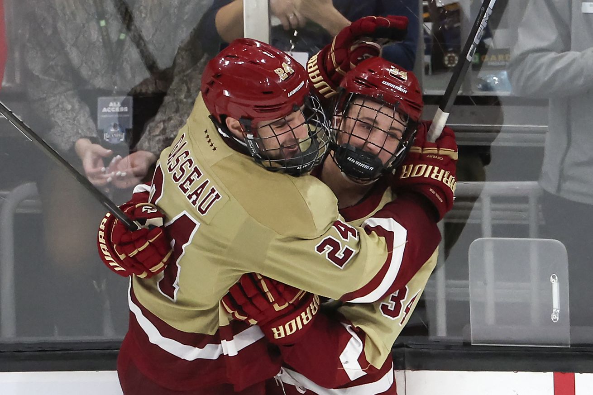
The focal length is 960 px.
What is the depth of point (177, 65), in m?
2.592
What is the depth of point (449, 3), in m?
2.475
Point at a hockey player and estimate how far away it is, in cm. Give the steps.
Location: (357, 195)
Endpoints: (313, 392), (405, 72)
Size in pixels = √((405 − 313)² + (392 − 72)²) = 333 px
True size ≈ 73.5 cm
Depth = focal length × true size ÷ size in pixels = 960 × 73.5 ÷ 333 = 211.9 cm
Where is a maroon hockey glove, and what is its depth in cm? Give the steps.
Location: (353, 49)
Endpoints: (311, 80), (405, 16)
Size in pixels = √((405 − 311)² + (80 − 16)²) = 114 px
True size ≈ 26.2 cm
Depth = focal length × true size ÷ size in pixels = 960 × 26.2 ÷ 114 = 220.6 cm
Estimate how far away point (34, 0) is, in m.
2.577
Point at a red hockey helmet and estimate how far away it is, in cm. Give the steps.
Location: (266, 100)
Endpoints: (222, 50), (316, 163)
Size in pixels = √((316 − 222)² + (163 − 50)²) = 147 px
True size ≈ 29.4 cm
Depth = focal length × true size ÷ size in pixels = 960 × 29.4 ÷ 147 = 192.0 cm
